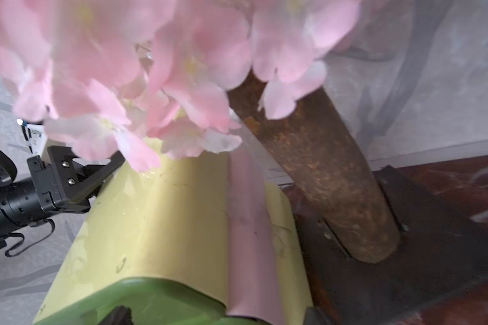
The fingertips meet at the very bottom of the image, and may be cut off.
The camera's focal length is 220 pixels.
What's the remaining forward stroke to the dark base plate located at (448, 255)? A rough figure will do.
Estimated 0.09 metres.
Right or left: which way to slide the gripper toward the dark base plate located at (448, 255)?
Easy: right.
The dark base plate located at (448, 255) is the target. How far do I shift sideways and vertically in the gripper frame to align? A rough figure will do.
Shift 0.21 metres right and 0.05 metres down.
